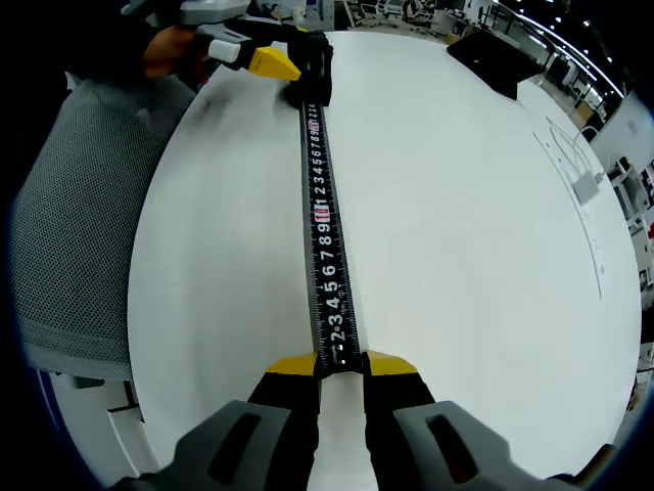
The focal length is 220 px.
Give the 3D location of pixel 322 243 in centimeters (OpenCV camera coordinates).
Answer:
(-0.8, -0.4, 13.2)

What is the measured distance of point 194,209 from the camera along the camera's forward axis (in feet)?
0.529

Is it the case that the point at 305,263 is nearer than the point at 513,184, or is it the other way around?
the point at 305,263

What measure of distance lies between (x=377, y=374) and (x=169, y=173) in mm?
268

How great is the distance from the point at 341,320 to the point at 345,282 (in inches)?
0.88

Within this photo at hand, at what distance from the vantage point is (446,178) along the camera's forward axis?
0.169 meters

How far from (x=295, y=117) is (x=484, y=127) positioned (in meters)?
0.242

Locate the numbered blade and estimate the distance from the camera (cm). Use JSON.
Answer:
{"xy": [326, 215], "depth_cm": 14.1}

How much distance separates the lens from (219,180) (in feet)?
0.560

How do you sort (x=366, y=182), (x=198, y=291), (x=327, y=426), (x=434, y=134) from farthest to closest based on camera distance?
(x=434, y=134)
(x=366, y=182)
(x=198, y=291)
(x=327, y=426)

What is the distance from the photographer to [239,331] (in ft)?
0.424

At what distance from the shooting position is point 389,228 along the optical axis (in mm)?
153

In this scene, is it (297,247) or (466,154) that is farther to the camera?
(466,154)

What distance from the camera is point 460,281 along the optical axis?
0.139 meters

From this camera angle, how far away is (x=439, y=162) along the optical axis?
6.92 inches

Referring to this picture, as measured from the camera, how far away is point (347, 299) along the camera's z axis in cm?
12.3

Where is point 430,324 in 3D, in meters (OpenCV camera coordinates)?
(0.063, 0.049, 0.130)

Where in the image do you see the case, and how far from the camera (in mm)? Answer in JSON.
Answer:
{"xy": [312, 73], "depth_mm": 160}

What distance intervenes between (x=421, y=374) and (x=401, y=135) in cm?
20.8
